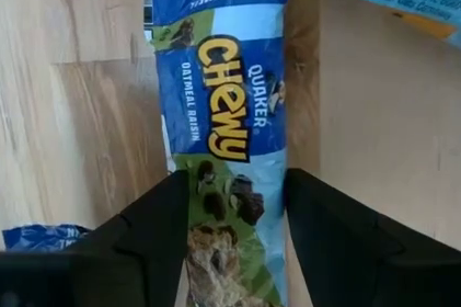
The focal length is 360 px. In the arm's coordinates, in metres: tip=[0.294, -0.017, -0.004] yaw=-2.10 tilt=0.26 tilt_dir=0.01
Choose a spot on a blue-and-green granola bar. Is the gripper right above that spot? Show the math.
Blue-and-green granola bar: at (221, 122)
Where the gripper would land: (240, 187)
Offset right in the image ≈ -0.005 m
Offset up in the image ≈ 0.022 m
Image right, in the arm's axes = (cos(yaw), sin(yaw)) = (cos(-2.10), sin(-2.10)) = (-0.505, -0.863)
Image up, in the arm's axes = (-sin(yaw), cos(yaw)) = (0.863, -0.505)
Move = offset right * image right + offset up * image up = -0.005 * (-0.505, -0.863) + 0.022 * (0.863, -0.505) = (0.022, -0.007) m
Goal = tip + move = (0.294, -0.017) + (0.022, -0.007) = (0.316, -0.024) m
Length of the move = sqrt(0.022^2 + (-0.007)^2) = 0.023 m
Lined up (within 0.02 m)? 0.023 >= 0.02, so no
